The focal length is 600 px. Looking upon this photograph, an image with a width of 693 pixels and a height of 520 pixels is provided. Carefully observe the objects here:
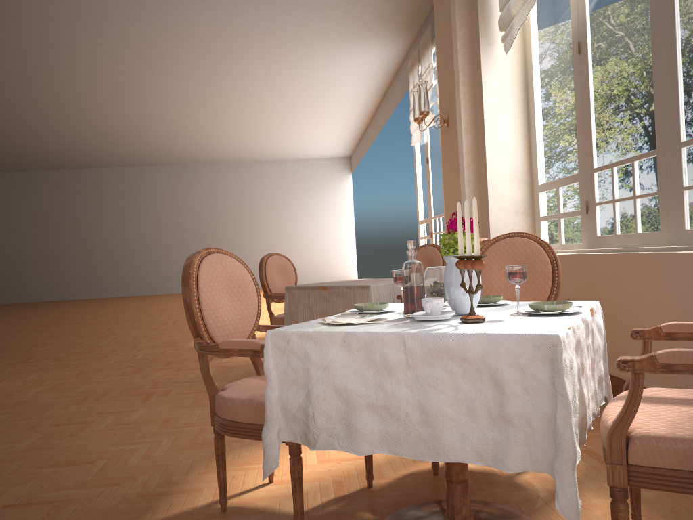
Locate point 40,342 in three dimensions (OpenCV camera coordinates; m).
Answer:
(-3.83, 0.95, 7.52)

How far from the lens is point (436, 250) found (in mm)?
4947

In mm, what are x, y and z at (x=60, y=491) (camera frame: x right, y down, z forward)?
(-1136, 892, 2384)

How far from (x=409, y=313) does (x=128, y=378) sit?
12.0 feet

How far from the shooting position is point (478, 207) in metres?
4.77

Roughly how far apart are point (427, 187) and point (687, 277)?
18.7 ft

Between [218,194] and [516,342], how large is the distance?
715 inches

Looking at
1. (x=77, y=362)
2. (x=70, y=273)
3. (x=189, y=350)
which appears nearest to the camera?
(x=77, y=362)

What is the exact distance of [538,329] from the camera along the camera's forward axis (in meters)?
1.37

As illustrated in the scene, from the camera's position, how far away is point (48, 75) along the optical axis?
9.54m

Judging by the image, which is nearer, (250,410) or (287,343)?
(287,343)

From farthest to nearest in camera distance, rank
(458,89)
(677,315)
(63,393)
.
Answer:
(458,89) → (63,393) → (677,315)

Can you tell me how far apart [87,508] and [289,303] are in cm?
221

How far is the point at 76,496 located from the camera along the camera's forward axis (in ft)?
7.62

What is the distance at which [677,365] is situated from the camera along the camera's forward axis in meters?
1.30

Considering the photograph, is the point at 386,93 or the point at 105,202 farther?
the point at 105,202

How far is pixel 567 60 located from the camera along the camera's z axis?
155 inches

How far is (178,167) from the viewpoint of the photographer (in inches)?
735

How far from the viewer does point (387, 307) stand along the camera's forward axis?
6.68ft

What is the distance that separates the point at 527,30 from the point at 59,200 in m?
17.2

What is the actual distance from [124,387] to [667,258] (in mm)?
3622

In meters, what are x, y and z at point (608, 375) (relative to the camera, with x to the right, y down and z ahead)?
(0.85, 0.35, 1.94)

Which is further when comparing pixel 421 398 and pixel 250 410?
pixel 250 410
